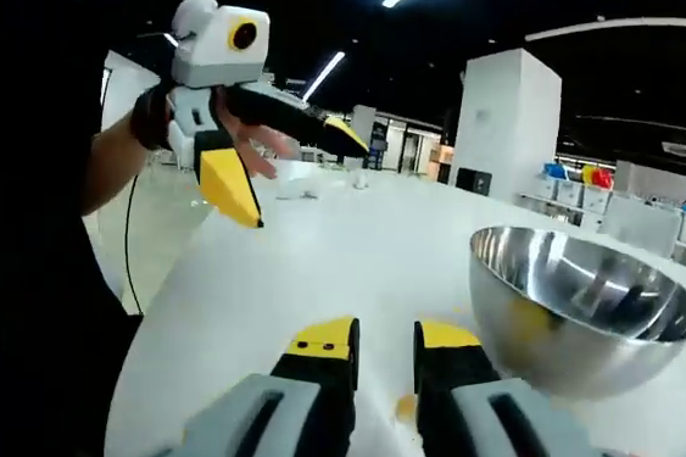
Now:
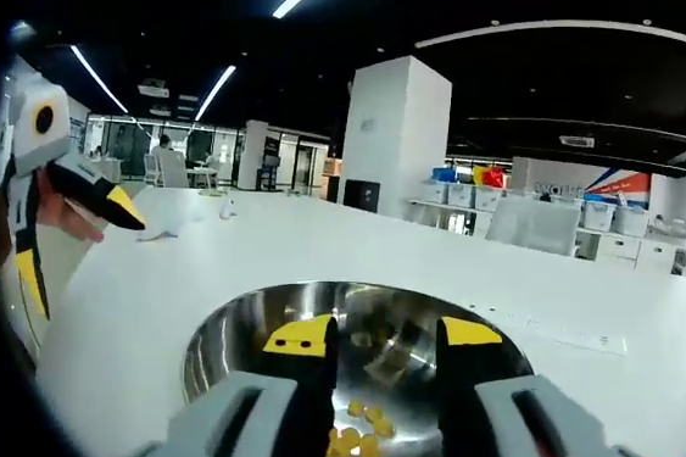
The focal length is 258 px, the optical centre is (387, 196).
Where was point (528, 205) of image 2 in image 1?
[634, 208]
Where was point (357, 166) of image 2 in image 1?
[471, 155]
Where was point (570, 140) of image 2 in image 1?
[672, 148]
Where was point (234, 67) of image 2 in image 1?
[343, 53]
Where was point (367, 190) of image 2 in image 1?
[479, 180]
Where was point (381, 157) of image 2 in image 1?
[494, 149]
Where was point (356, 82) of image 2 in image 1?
[468, 72]
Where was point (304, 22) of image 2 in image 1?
[415, 11]
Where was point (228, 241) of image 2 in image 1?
[374, 207]
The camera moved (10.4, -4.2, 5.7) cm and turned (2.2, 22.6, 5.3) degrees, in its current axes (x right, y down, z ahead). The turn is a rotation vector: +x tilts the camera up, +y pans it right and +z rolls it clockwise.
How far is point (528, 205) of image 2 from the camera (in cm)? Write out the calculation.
Match in image 1: (634, 208)
Lens distortion: too large to triangulate
Depth by eye ~ 114.4 cm
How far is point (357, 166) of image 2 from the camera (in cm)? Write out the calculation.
Match in image 1: (471, 155)
Lens distortion: small
Without the rotation = (471, 155) rotated by (-2.2, -22.6, -5.3) degrees = (363, 164)
Disparity in x = 363 - 357 = 6 px, too small to triangulate
Depth by eye ~ 327.0 cm
